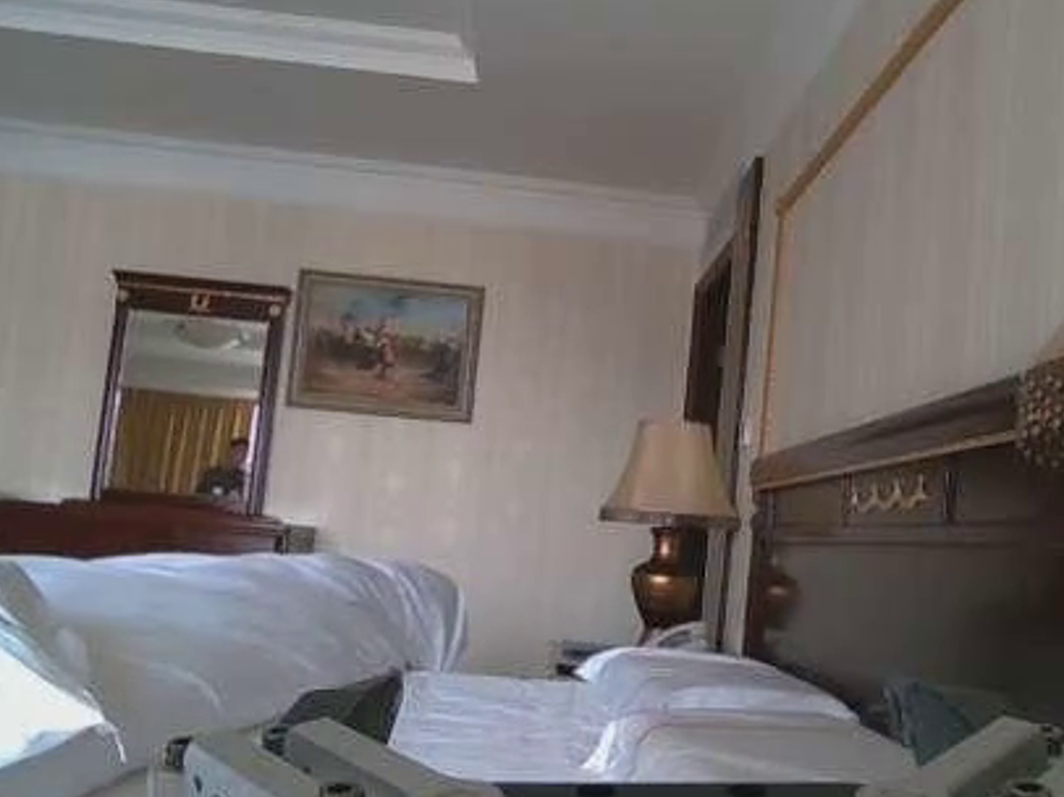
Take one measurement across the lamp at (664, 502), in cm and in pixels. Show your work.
Physical span ≈ 56.1 cm
Edges: (639, 427), (699, 606)
Span in the image = sqrt((699 - 639)^2 + (606 - 427)^2) = 189 px
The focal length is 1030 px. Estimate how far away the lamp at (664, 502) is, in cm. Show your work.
Depth = focal length * physical span / span in the image = 1030 * 56.1 / 189 = 305.7 cm
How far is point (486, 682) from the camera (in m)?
2.279
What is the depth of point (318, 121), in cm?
391.0
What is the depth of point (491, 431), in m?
4.265
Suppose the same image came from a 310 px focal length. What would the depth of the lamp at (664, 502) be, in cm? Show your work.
Depth = focal length * physical span / span in the image = 310 * 56.1 / 189 = 92.0 cm
